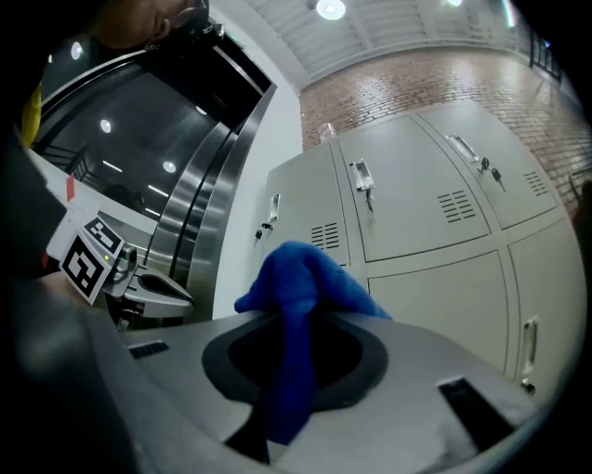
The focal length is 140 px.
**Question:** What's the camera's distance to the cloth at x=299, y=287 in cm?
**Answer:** I'd say 9.3 cm.

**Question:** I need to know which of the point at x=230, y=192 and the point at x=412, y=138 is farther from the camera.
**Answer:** the point at x=230, y=192

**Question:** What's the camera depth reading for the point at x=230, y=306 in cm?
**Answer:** 35.4 cm, roughly.

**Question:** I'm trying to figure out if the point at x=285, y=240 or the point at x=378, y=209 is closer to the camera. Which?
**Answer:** That would be the point at x=378, y=209.

